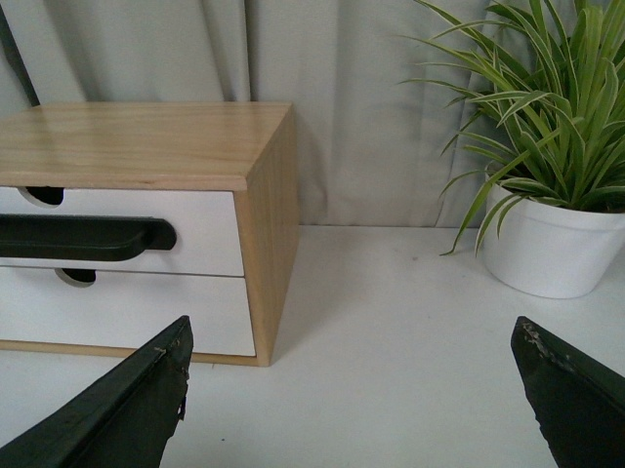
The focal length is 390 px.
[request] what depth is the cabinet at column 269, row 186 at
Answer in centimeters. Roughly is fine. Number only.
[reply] 37
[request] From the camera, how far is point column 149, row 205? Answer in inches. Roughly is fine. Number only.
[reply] 12
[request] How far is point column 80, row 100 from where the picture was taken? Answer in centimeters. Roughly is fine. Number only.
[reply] 54
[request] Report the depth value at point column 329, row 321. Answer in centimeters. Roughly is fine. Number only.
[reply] 46
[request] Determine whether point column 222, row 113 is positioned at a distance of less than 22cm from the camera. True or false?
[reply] False
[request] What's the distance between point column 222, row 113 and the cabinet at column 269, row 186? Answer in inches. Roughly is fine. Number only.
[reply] 6
